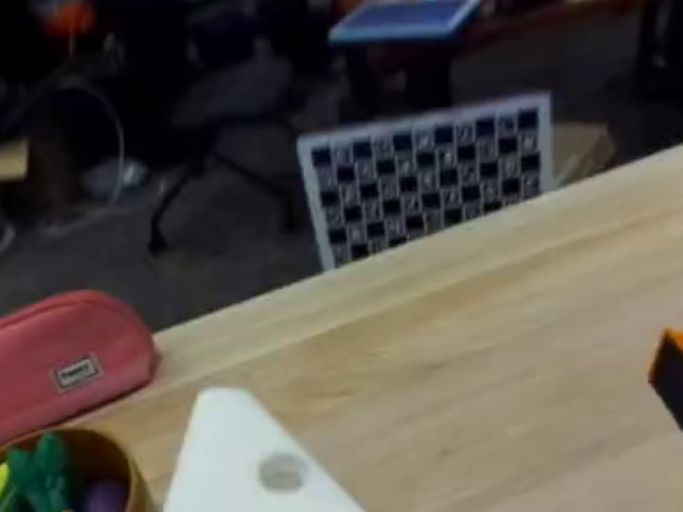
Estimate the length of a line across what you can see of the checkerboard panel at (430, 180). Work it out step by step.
Actual size ≈ 62.0 cm
Endpoints: (306, 204), (551, 158)
Size in pixels = √((551 - 306)² + (204 - 158)²) = 249 px
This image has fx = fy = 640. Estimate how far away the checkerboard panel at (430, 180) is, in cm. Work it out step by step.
Distance from the camera = focal length × actual size / size in pixels = 640 × 62.0 / 249 = 159.4 cm
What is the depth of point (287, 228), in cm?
242.4
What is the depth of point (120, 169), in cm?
296.5
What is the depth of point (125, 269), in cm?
242.6
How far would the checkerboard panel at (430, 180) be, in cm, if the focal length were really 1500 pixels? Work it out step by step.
Distance from the camera = focal length × actual size / size in pixels = 1500 × 62.0 / 249 = 373.5 cm
